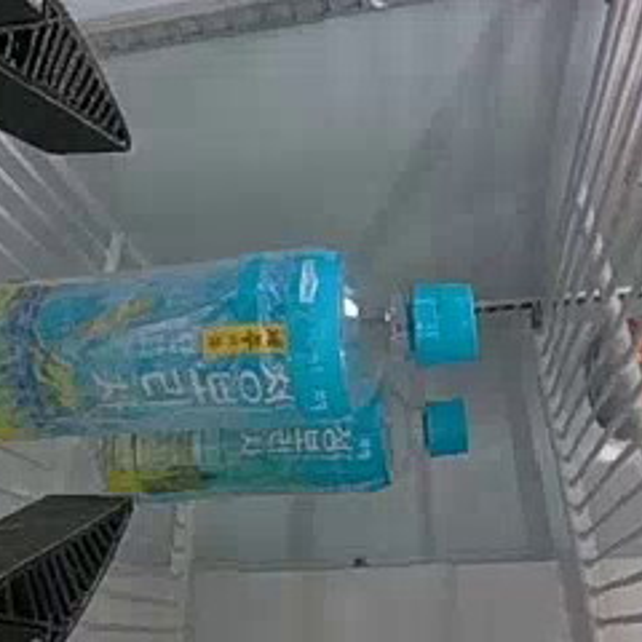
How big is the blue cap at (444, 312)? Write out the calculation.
True span ~ 2.9 cm
Endpoints: (444, 284), (444, 362)
Apparent span = 362 - 284 = 78 px
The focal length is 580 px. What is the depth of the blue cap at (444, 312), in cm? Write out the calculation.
Depth = focal length * true span / apparent span = 580 * 2.9 / 78 = 21.6 cm
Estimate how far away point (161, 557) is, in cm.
42.5
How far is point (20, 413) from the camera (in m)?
0.212
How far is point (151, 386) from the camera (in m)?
0.204
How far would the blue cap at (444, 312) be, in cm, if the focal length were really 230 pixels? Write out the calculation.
Depth = focal length * true span / apparent span = 230 * 2.9 / 78 = 8.6 cm
